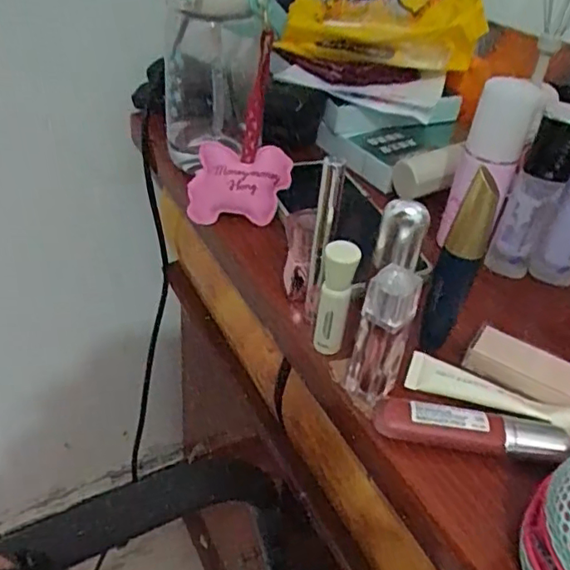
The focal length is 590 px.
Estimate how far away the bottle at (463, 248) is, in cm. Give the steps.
Edges: (492, 176), (422, 351)
Actual span ≈ 10.5 cm
Apparent span = √((492 - 422)² + (351 - 176)²) = 188 px
Distance from the camera = focal length · actual span / apparent span = 590 · 10.5 / 188 = 33.0 cm
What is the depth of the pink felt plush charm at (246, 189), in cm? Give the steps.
Edges: (187, 183), (290, 183)
Actual span ≈ 8.0 cm
Apparent span = 290 - 187 = 103 px
Distance from the camera = focal length · actual span / apparent span = 590 · 8.0 / 103 = 45.8 cm
